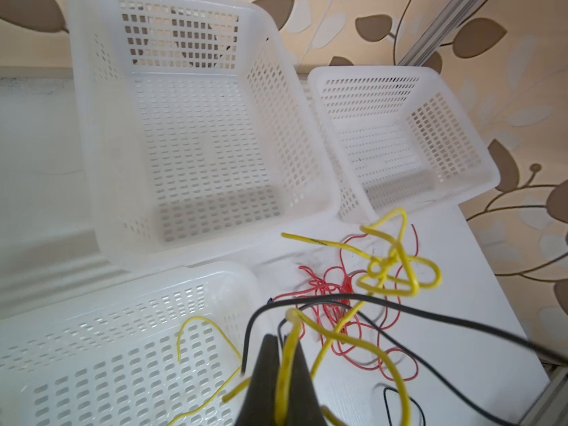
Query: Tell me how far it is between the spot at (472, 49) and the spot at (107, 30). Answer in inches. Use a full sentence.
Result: The vector from the spot at (472, 49) to the spot at (107, 30) has a length of 27.7 inches.
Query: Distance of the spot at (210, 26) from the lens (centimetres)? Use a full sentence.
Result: The spot at (210, 26) sits 37.3 centimetres from the camera.
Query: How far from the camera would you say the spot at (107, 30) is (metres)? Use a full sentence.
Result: The camera is separated from the spot at (107, 30) by 0.314 metres.
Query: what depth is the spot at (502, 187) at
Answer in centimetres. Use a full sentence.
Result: From the lens, the spot at (502, 187) is about 53.4 centimetres away.
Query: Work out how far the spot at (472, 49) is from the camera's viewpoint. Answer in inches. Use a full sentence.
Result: Relative to the camera, the spot at (472, 49) sits at a depth of 21.0 inches.
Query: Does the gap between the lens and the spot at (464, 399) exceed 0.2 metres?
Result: yes
